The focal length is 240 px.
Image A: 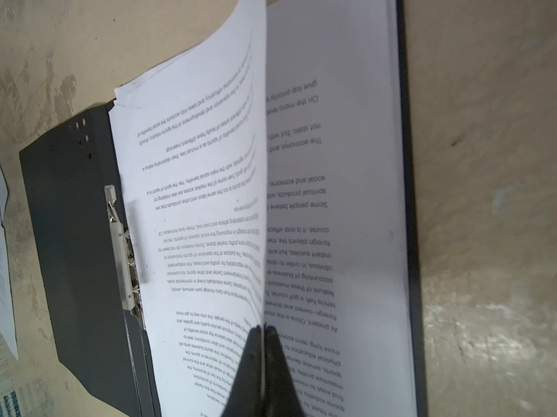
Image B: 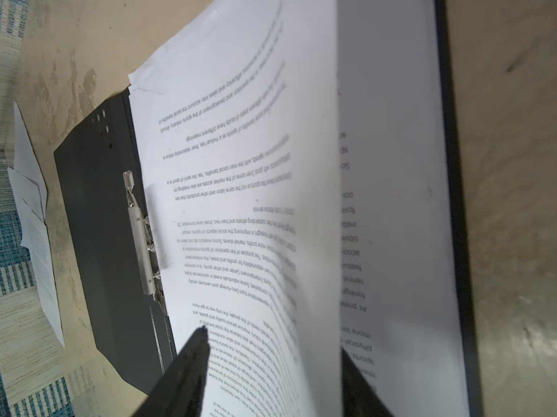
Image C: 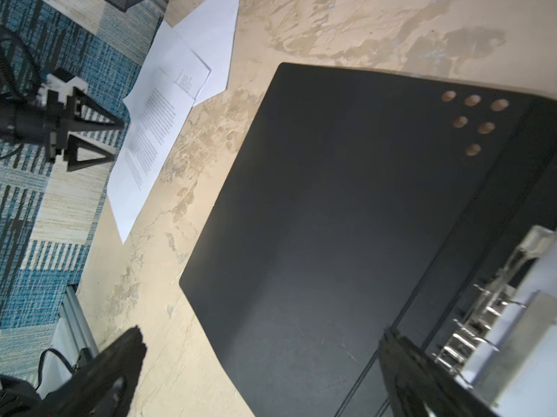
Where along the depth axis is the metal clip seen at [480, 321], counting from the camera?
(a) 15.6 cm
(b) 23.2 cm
(a) 15.6 cm
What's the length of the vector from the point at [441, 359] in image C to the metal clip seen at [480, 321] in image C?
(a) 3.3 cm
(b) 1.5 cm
(a) 3.3 cm
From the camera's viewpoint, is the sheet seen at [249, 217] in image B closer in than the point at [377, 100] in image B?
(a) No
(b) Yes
(a) No
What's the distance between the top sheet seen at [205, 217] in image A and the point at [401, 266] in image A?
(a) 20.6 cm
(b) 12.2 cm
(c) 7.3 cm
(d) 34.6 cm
(b) 12.2 cm
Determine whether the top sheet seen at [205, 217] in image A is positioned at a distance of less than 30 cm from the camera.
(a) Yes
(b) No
(a) Yes
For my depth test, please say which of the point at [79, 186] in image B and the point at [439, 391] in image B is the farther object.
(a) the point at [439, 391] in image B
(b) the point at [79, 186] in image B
(b) the point at [79, 186] in image B
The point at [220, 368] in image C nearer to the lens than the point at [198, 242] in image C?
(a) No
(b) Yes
(b) Yes
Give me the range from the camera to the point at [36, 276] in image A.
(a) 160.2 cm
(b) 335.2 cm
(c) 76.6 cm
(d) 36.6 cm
(d) 36.6 cm
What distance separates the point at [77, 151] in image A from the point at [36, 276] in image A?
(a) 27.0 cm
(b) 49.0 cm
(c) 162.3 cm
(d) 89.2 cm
(a) 27.0 cm
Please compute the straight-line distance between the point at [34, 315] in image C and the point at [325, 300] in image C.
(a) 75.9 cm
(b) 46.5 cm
(a) 75.9 cm
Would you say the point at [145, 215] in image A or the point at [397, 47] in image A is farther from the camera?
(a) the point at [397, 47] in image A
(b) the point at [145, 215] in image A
(b) the point at [145, 215] in image A
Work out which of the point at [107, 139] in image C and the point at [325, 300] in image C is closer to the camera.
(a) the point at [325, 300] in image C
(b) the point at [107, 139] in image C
(a) the point at [325, 300] in image C
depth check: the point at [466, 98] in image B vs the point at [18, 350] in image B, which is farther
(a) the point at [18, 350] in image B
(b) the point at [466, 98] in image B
(a) the point at [18, 350] in image B
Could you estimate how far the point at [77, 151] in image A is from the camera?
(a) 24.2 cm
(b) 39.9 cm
(a) 24.2 cm
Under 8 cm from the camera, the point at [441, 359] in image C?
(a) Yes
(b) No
(b) No
